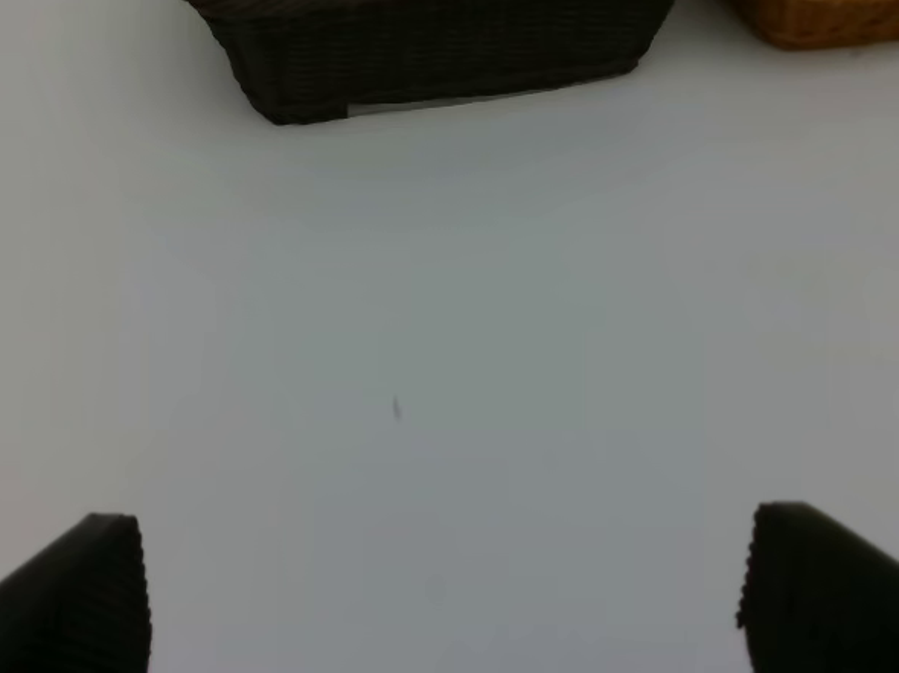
The along-axis distance from the fingertips to the dark basket seen at column 435, row 34 works out to 395 millimetres.
In the tool frame, the up-or-down offset from the tool line to the dark basket seen at column 435, row 34 is 20 millimetres up.
